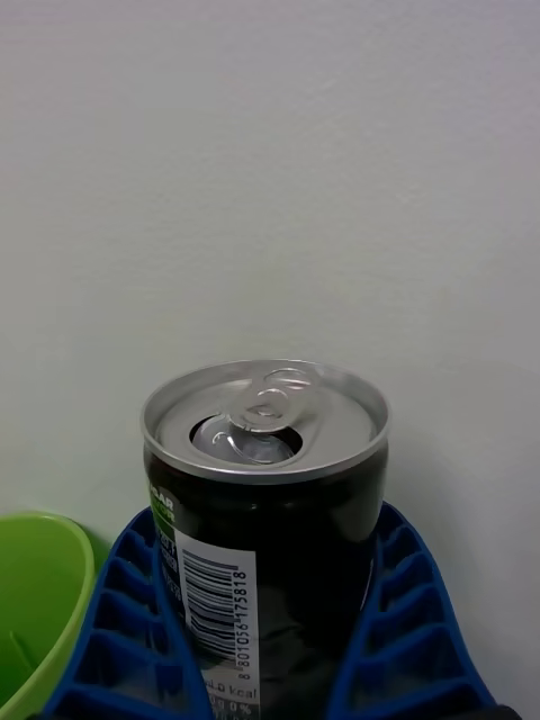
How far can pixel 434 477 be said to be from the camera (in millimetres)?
197

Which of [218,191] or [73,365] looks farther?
[73,365]

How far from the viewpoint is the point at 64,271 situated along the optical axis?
22.0cm

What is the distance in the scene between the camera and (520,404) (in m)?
0.17

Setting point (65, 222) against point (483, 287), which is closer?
point (483, 287)

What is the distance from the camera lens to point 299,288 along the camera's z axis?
188 millimetres

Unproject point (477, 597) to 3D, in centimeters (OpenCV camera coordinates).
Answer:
(9.8, 10.8, 20.1)

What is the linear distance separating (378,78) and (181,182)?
0.282ft

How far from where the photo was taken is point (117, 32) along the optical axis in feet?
0.57

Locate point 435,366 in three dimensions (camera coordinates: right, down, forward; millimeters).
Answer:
(70, 1, 181)

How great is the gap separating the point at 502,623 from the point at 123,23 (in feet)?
1.00

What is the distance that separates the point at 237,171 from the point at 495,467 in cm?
16.2

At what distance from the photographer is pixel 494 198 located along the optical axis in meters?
0.16

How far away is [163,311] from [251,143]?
8.3 cm

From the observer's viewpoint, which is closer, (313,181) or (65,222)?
(313,181)

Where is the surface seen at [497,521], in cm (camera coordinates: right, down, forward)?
(10.1, 6.9, 19.0)

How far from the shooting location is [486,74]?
144 millimetres

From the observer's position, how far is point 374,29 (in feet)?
0.49

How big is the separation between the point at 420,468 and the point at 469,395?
42 mm

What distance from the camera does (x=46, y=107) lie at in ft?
0.64

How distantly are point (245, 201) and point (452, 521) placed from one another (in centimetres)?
16.8
